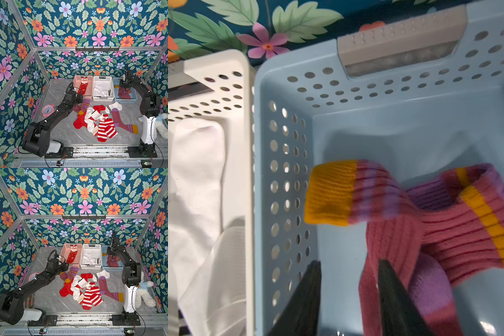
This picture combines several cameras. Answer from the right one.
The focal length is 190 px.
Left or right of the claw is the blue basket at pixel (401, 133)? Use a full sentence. To reach the blue basket at pixel (401, 133), the hand has to go right.
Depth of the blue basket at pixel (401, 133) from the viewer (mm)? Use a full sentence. The blue basket at pixel (401, 133) sits 191 millimeters from the camera.
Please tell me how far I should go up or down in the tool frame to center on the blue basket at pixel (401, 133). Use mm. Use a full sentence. The up/down move of the end effector in its own frame that lines it up with the blue basket at pixel (401, 133) is 28 millimeters up.
